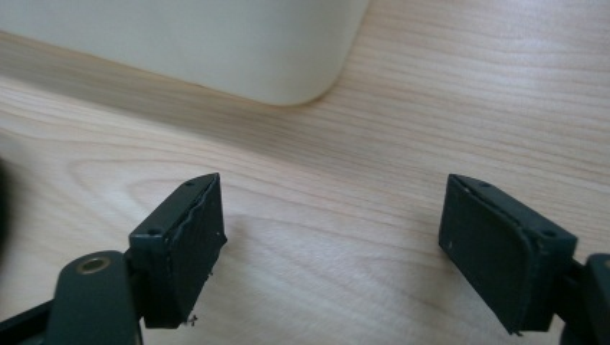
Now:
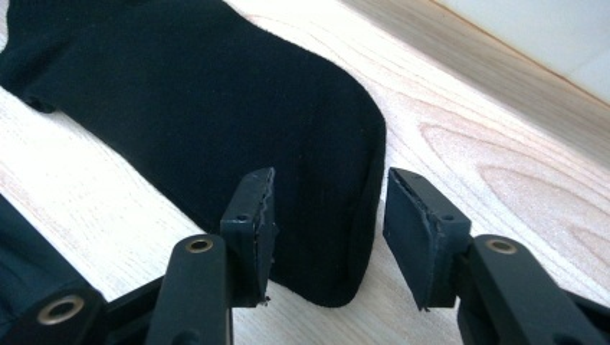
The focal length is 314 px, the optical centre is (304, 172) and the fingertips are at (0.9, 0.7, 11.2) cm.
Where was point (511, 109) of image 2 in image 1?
[163, 125]
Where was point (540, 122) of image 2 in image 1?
[190, 129]
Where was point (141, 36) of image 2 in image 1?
out of view
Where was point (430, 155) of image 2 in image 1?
[78, 190]
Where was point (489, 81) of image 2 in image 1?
[143, 106]
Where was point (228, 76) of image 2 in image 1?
out of view
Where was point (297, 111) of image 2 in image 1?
out of view
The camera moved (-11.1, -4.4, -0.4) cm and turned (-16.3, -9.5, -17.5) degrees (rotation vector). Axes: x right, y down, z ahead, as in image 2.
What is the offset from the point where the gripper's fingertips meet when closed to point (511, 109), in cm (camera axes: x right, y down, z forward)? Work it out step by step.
Same point in image 1: (163, 125)
Lens distortion: small
Without the rotation = (163, 125) rotated by (16.3, 9.5, 17.5) degrees = (245, -2)
Disparity in x = 245 − 511 = -266 px
Pixels from centre = 245 − 304 = -59 px
Depth = (focal length × move right − pixels from centre × move ahead) / disparity = (314 × (-11.1) − (-59) × (-0.4)) / (-266) = (-3485.4 − 23.6) / (-266) = -3509 / (-266) = 13.2 cm
Right of the camera = (x − centre x) × depth / focal length = (511 − 304) × 13.2 / 314 = 8.7 cm
Down from the camera = (y − centre y) × depth / focal length = (109 − 172) × 13.2 / 314 = -2.6 cm
Offset = (right, down, depth) − fingertips = (8.7, -2.6, 13.2) − (0.9, 0.7, 11.2) = (7.8, -3.3, 2.0) cm
If I closed now, would that point be between the fingertips? no
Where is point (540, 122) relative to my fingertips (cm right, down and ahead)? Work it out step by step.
Same point in image 1: (190, 129)
Lens distortion: small
Without the rotation = (190, 129) rotated by (16.3, 9.5, 17.5) degrees = (270, 9)
Disparity in x = 270 − 540 = -270 px
Pixels from centre = 270 − 304 = -34 px
Depth = (focal length × move right − pixels from centre × move ahead) / disparity = (314 × (-11.1) − (-34) × (-0.4)) / (-270) = (-3485.4 − 13.6) / (-270) = -3499 / (-270) = 13.0 cm
Right of the camera = (x − centre x) × depth / focal length = (540 − 304) × 13.0 / 314 = 9.8 cm
Down from the camera = (y − centre y) × depth / focal length = (122 − 172) × 13.0 / 314 = -2.1 cm
Offset = (right, down, depth) − fingertips = (9.8, -2.1, 13.0) − (0.9, 0.7, 11.2) = (8.9, -2.8, 1.8) cm
If I closed now, would that point be between the fingertips? no
